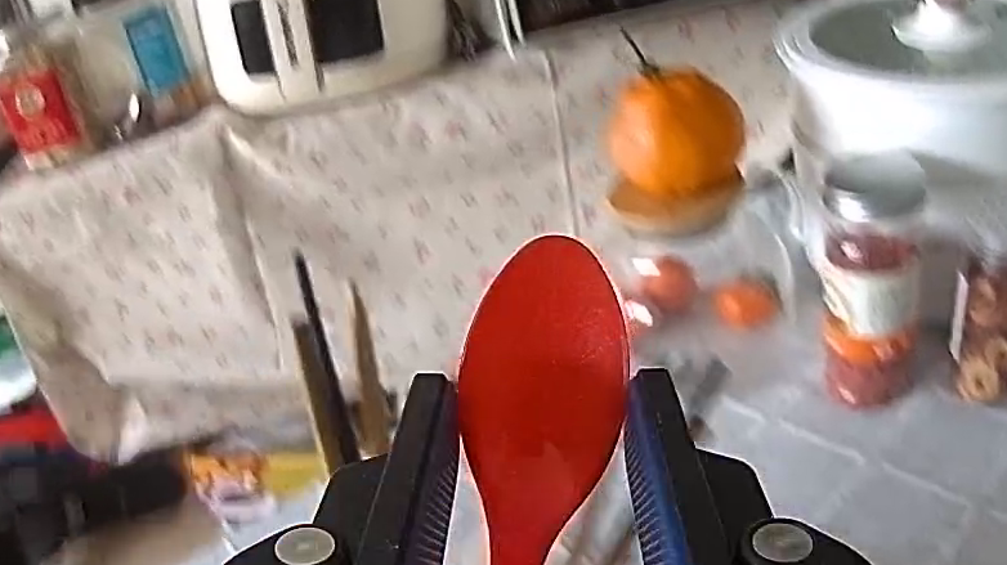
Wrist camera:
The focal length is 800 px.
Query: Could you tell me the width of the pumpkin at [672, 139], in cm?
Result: About 7.7 cm.
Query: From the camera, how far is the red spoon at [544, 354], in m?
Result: About 0.121 m.
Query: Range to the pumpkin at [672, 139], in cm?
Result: About 43.6 cm.
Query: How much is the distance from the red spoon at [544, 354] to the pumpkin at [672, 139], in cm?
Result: About 32.8 cm.
